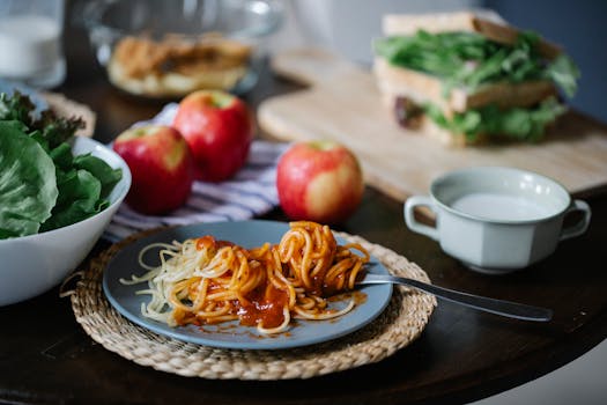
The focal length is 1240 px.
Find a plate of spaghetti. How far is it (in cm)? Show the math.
Location: (246, 285)
Endpoints: (103, 280), (390, 287)
Apparent size = √((390 − 103)² + (287 − 280)²) = 287 px
Physical size ≈ 21.1 cm
Distance from the camera = focal length × physical size ÷ apparent size = 1240 × 21.1 ÷ 287 = 91.2 cm
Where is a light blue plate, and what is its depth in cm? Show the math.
Location: (232, 329)
Endpoints: (103, 273), (380, 313)
Apparent size = √((380 − 103)² + (313 − 273)²) = 280 px
Physical size ≈ 20.2 cm
Distance from the camera = focal length × physical size ÷ apparent size = 1240 × 20.2 ÷ 280 = 89.5 cm
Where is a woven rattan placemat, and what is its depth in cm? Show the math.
Location: (256, 363)
Endpoints: (86, 329), (422, 329)
Apparent size = 422 − 86 = 336 px
Physical size ≈ 23.5 cm
Distance from the camera = focal length × physical size ÷ apparent size = 1240 × 23.5 ÷ 336 = 86.7 cm
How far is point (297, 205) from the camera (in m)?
1.091
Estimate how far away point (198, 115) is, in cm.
117.5
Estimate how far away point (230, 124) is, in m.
1.178
